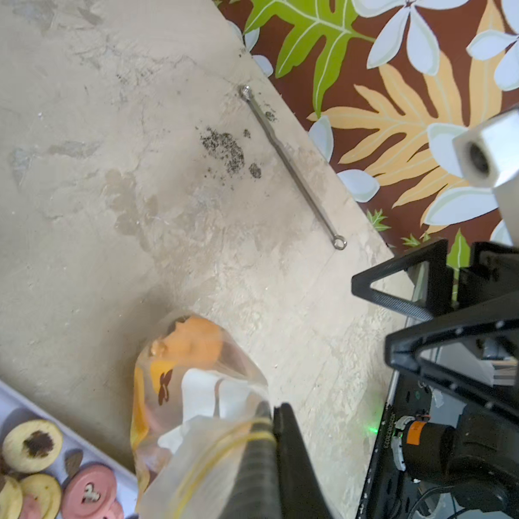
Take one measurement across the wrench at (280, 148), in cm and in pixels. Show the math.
Real size ≈ 24.8 cm
Opposite edges: (241, 86), (343, 248)
Apparent size = √((343 − 241)² + (248 − 86)²) = 191 px
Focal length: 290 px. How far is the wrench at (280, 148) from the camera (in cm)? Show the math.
Distance = focal length × real size ÷ apparent size = 290 × 24.8 ÷ 191 = 37.7 cm
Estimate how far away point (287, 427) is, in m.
0.081
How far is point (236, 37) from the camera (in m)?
0.408
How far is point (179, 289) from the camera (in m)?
0.269
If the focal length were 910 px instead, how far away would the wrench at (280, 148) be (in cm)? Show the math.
Distance = focal length × real size ÷ apparent size = 910 × 24.8 ÷ 191 = 118.2 cm
